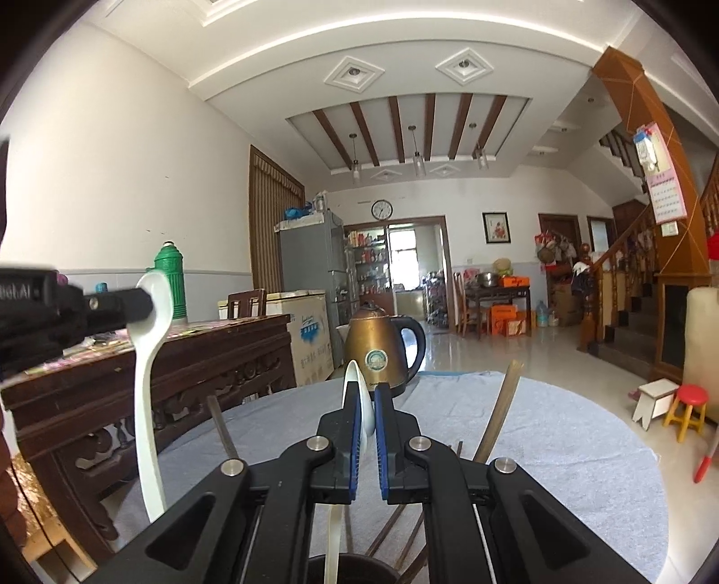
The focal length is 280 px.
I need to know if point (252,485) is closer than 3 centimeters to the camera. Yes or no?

no

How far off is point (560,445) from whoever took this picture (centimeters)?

31.9

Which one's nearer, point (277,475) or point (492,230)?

point (277,475)

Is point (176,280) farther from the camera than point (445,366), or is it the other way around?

point (445,366)

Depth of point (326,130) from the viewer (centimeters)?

264.9

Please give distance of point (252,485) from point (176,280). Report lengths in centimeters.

109.5

